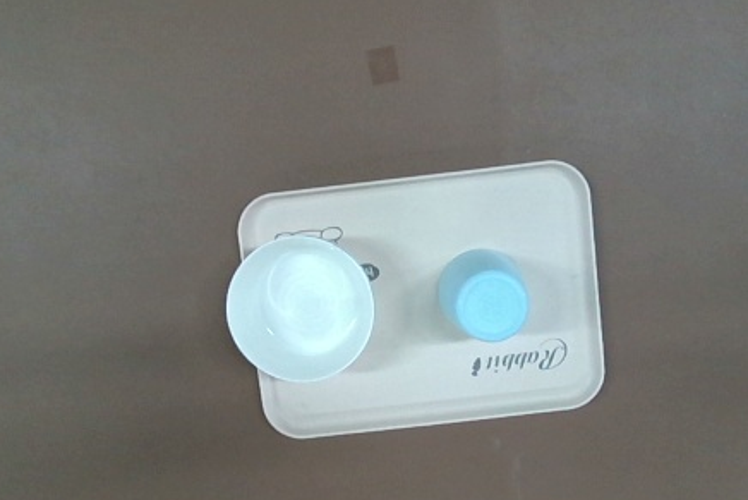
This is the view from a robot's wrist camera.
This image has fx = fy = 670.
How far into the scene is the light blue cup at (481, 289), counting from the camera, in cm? ~50.3 cm
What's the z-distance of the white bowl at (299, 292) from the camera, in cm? ~57.3 cm
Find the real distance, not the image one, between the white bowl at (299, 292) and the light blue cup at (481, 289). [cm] ~16.3 cm
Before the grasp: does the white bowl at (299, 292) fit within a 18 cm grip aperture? yes
